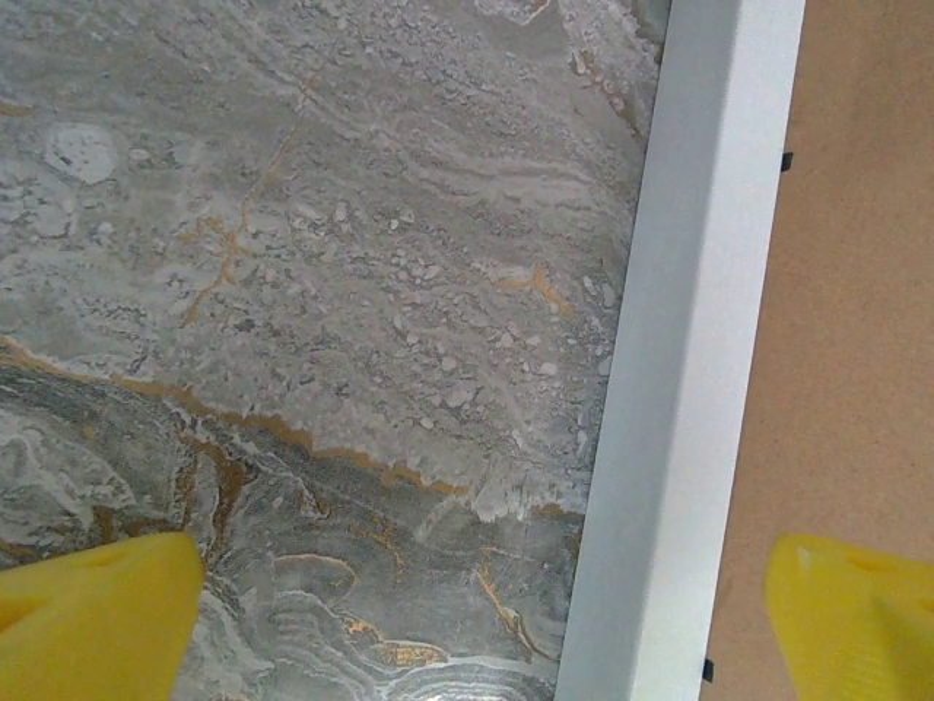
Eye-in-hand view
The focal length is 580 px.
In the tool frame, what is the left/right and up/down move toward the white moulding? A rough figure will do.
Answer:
It needs 44 mm right and 26 mm up.
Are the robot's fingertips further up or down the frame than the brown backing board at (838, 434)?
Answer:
The robot's fingertips are further down in the frame.
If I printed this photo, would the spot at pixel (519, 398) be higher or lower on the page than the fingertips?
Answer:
In the photo, the spot at pixel (519, 398) appears higher than the fingertips.
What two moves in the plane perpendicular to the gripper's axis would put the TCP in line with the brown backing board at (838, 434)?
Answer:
Shift 110 mm right and 27 mm down.
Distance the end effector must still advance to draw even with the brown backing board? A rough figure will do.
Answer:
Looks like 79 mm.
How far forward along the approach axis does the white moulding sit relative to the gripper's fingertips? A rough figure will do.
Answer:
Roughly 44 mm.
